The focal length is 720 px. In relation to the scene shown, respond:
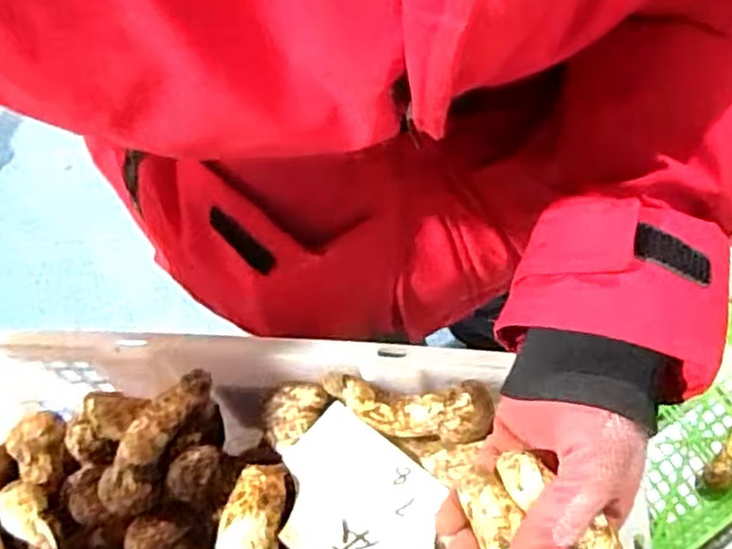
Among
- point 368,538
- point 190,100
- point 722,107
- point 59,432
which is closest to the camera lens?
point 190,100

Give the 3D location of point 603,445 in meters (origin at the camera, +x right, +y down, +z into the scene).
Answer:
(0.104, 0.075, 0.294)

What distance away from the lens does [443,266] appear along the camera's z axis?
470mm

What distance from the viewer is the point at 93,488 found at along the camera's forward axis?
0.497m

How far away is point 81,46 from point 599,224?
0.209 meters

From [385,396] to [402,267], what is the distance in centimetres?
8.3

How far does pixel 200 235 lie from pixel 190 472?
143 millimetres

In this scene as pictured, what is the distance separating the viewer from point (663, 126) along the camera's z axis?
1.055ft

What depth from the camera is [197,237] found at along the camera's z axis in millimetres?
459

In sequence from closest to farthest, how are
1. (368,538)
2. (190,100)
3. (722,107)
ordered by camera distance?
(190,100)
(722,107)
(368,538)

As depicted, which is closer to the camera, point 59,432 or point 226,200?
point 226,200

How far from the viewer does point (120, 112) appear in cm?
25.5

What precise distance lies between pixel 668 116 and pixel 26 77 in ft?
0.838

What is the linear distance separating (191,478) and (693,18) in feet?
1.239

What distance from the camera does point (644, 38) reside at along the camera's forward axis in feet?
1.072

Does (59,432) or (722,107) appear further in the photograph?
(59,432)

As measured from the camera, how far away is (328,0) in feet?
0.636

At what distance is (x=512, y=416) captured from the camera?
350mm

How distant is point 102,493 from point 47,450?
3.32 inches

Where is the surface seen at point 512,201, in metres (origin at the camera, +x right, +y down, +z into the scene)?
(0.093, -0.045, 0.440)

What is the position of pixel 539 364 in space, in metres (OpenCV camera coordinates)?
(0.088, 0.046, 0.345)

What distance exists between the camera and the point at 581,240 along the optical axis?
32.0cm

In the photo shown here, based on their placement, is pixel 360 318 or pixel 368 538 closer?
pixel 368 538
